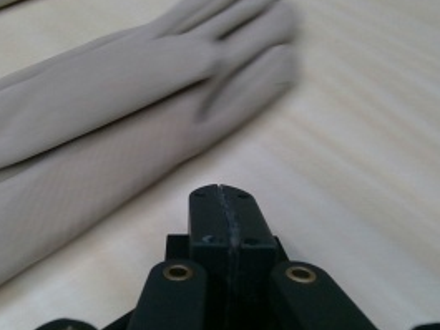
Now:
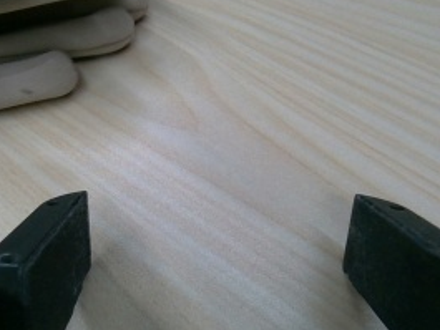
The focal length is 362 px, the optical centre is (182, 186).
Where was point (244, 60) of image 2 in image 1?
[313, 31]
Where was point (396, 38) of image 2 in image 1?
out of view
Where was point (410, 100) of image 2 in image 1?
out of view
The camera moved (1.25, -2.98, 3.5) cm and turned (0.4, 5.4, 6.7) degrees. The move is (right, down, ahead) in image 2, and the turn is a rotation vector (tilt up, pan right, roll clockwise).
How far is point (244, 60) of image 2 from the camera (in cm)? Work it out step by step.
Same point in image 1: (313, 31)
Lens distortion: small
Without the rotation = (313, 31) rotated by (-0.4, -5.4, -6.7) degrees = (257, 26)
Parallax in y = 26 - 60 = -34 px
Pixels from centre = 26 - 186 = -160 px
Depth = (focal length * move down - pixels from centre * move ahead) / parallax = (362 * (-2.98) - (-160) * 3.5) / (-34) = (-1078.76 - (-560)) / (-34) = -518.76 / (-34) = 15.3 cm
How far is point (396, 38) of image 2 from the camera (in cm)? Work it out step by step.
Same point in image 1: out of view, so can't triangulate
Depth ≈ 15.5 cm
